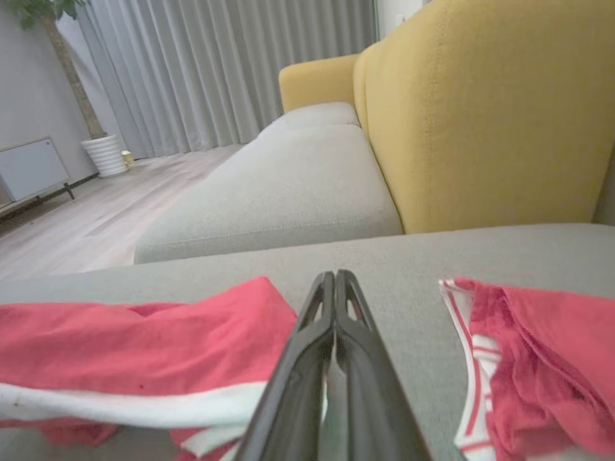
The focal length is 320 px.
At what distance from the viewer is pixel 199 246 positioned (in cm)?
63.4

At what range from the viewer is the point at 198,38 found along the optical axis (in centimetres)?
347.8

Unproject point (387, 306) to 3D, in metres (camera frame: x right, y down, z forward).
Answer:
(0.073, 0.070, 0.281)

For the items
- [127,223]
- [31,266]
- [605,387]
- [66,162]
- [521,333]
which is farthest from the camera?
[66,162]

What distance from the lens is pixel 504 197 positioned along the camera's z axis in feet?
1.58

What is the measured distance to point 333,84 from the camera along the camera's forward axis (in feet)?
8.77

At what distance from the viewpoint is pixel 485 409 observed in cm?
17.4

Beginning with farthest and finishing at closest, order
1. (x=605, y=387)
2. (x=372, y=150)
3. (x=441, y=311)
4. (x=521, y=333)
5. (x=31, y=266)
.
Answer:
(x=31, y=266)
(x=372, y=150)
(x=441, y=311)
(x=521, y=333)
(x=605, y=387)

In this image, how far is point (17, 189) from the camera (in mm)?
2288

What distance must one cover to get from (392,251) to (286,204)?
0.32 meters

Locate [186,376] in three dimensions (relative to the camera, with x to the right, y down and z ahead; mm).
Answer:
(-70, 85, 183)

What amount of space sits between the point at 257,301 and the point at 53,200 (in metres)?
3.36

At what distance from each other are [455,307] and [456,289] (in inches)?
0.66

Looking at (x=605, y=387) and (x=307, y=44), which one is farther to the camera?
(x=307, y=44)

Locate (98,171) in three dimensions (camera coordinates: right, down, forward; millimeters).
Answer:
(-2131, -593, 3411)

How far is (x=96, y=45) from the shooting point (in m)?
3.49

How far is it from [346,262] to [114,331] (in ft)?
0.78

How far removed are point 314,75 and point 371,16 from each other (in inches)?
48.08

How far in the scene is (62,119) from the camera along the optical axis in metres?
3.07

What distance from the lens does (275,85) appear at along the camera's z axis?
11.885 feet

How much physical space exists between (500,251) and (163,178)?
9.774 ft

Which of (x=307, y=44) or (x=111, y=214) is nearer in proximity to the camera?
(x=111, y=214)

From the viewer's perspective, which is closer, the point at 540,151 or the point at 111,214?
the point at 540,151
